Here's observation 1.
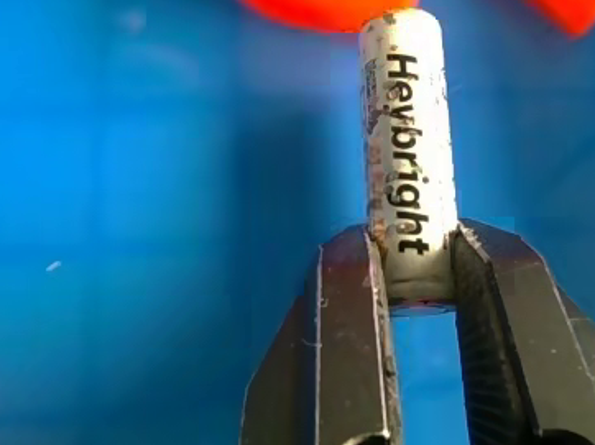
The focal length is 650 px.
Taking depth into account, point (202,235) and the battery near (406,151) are 4cm apart.
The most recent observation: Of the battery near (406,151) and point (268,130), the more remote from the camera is point (268,130).
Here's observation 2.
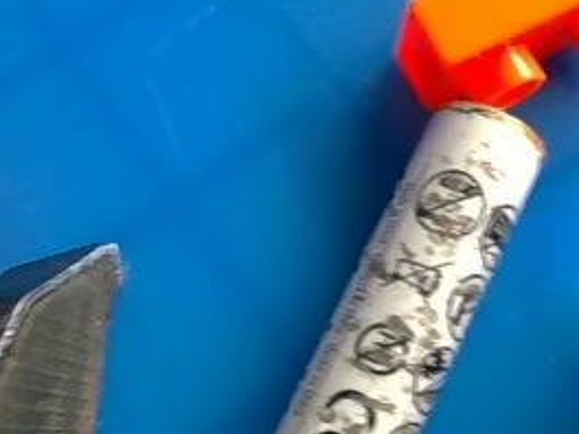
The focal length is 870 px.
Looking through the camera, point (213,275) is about 11cm away.
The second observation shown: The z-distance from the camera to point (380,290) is 10cm.
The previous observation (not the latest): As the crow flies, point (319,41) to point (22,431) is 8cm.
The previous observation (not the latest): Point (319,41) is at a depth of 12cm.
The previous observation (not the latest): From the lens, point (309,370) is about 6cm away.
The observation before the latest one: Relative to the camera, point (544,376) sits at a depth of 6cm.
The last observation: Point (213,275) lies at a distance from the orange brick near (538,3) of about 5cm.
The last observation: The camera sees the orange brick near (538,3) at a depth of 10cm.
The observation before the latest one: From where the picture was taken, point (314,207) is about 11cm away.
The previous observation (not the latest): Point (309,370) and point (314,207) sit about 5cm from each other.
